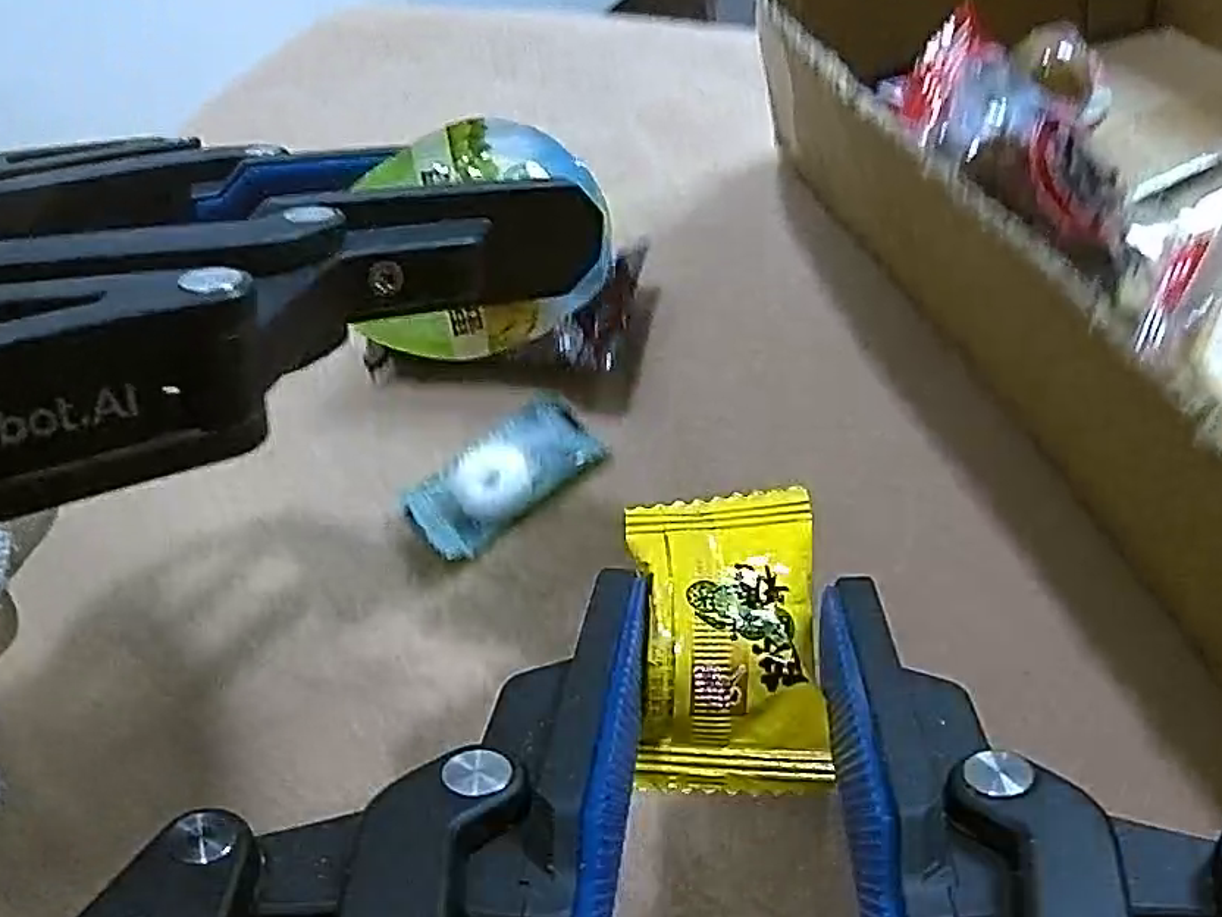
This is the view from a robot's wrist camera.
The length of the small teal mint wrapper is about 4.7 centimeters.
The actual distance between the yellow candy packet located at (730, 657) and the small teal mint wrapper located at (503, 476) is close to 9.5 centimeters.
